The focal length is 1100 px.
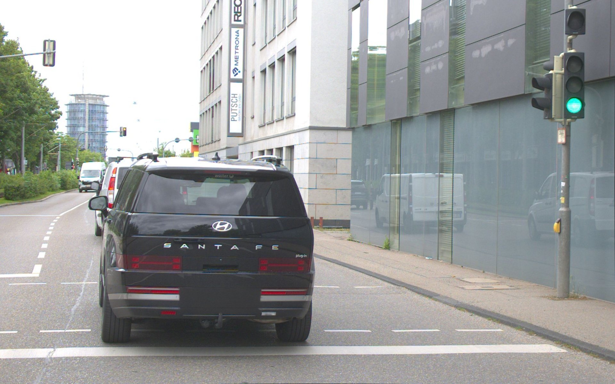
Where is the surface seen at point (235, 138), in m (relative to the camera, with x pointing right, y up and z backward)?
(-4.08, 2.89, -64.35)

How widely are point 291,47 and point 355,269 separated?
23536mm

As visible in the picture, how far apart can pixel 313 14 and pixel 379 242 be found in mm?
12486

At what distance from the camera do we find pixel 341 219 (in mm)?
36261

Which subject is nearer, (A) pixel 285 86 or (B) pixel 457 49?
(B) pixel 457 49

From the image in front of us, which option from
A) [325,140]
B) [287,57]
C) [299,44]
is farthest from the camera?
[287,57]

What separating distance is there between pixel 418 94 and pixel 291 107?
20.6 m

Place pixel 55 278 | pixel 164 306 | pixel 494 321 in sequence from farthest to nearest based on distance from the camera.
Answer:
1. pixel 55 278
2. pixel 494 321
3. pixel 164 306

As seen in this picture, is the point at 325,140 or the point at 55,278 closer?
the point at 55,278

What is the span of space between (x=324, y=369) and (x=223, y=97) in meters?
64.5

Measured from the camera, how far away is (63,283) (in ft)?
52.6

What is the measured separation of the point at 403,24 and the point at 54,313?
14494 mm

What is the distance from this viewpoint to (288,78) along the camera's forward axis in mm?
43939

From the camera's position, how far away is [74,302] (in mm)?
13735

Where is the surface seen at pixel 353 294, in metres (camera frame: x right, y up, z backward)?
(0.69, -1.52, -15.77)

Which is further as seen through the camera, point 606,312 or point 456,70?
point 456,70

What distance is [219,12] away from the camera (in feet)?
260

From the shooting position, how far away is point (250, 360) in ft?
31.1

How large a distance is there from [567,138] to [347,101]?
72.2ft

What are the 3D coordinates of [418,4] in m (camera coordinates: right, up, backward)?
(2.43, 3.92, -23.63)

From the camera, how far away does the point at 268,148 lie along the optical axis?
161ft

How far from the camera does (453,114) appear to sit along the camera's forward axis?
69.7 ft

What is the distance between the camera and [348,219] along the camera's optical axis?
36.3 metres
